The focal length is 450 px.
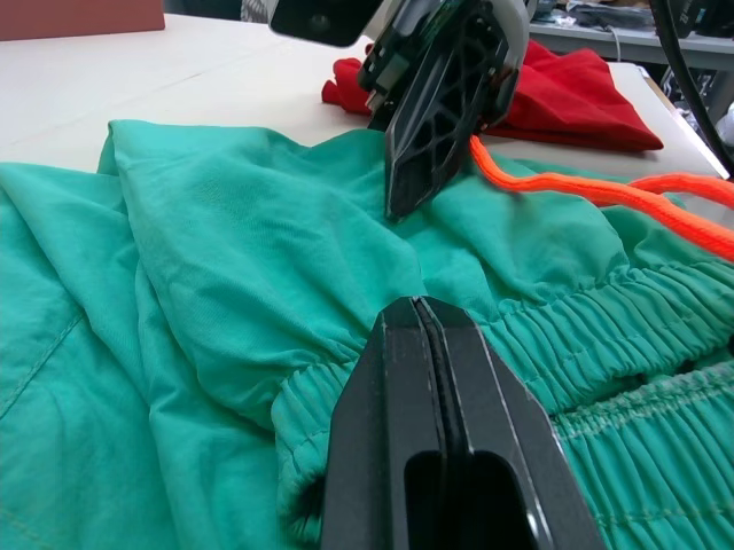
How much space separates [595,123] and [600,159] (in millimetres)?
23

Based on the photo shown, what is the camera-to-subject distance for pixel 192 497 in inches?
3.14

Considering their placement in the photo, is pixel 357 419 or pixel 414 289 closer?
pixel 357 419

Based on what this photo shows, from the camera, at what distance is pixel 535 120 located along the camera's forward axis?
0.28 metres

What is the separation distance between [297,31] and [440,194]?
0.309 ft

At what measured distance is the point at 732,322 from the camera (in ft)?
0.32

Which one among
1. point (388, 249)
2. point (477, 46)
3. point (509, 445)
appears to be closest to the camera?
point (509, 445)

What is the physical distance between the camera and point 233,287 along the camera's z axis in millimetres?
102

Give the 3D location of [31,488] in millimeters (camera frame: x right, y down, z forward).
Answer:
(-61, 39, 82)

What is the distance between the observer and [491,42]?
0.561 ft

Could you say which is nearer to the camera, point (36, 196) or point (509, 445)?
point (509, 445)

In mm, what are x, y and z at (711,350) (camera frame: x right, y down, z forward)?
(74, 16, 95)

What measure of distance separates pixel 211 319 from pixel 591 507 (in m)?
0.08

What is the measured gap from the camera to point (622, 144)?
285 millimetres

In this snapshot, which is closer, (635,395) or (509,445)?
(509,445)

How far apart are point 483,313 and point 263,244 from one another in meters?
0.06

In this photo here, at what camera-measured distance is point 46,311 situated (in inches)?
4.36

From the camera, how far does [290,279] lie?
11.3 centimetres

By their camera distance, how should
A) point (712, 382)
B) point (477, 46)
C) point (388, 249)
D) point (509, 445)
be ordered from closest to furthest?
point (509, 445), point (712, 382), point (388, 249), point (477, 46)

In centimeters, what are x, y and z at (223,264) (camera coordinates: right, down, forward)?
(-3.5, -0.2, 10.8)

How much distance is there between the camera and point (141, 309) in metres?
0.11

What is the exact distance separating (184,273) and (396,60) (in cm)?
12.4

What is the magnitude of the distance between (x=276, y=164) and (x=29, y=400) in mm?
112
